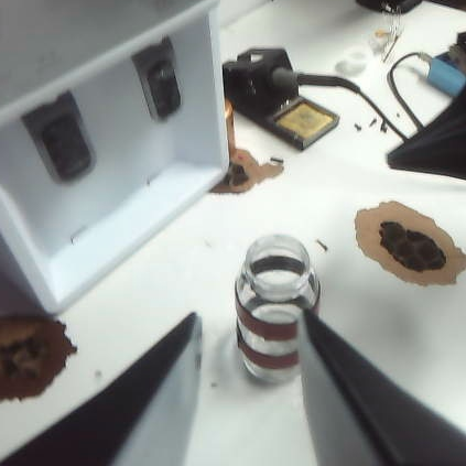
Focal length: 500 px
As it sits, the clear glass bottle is 12.2 cm tall.
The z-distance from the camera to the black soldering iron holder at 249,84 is 61.9 cm.
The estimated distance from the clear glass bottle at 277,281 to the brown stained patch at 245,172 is 25.0 cm.
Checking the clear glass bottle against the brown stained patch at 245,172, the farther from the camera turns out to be the brown stained patch.
